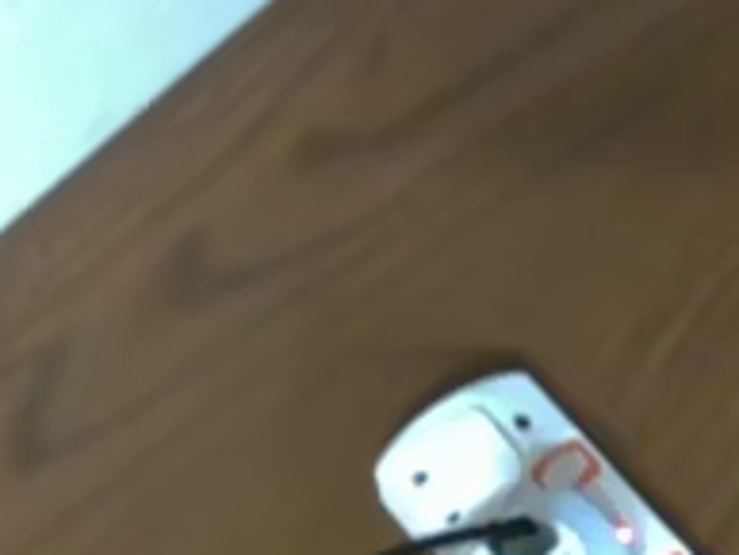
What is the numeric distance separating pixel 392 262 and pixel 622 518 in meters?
0.153

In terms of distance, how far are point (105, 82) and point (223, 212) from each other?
0.074 metres

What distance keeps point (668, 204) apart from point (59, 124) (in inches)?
10.13

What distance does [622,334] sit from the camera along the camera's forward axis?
466 millimetres

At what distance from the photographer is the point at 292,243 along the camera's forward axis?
20.91 inches

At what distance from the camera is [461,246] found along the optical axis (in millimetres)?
503

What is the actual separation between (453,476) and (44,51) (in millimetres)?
243

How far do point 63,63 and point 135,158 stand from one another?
50 mm

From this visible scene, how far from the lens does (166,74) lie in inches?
22.70

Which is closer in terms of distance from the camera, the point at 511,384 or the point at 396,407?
the point at 511,384

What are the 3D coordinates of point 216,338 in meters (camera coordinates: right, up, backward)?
(-0.059, -0.026, -0.525)

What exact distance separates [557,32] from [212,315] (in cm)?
18.3

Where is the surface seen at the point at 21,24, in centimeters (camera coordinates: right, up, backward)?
(-12.7, 9.4, -52.3)

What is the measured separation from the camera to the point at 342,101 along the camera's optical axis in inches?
21.63

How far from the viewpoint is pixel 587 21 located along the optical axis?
1.719ft

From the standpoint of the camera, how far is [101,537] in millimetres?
508

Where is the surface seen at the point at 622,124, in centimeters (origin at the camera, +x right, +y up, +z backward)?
(10.2, 6.2, -50.0)

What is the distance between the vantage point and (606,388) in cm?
45.9

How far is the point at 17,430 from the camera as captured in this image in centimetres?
54.1
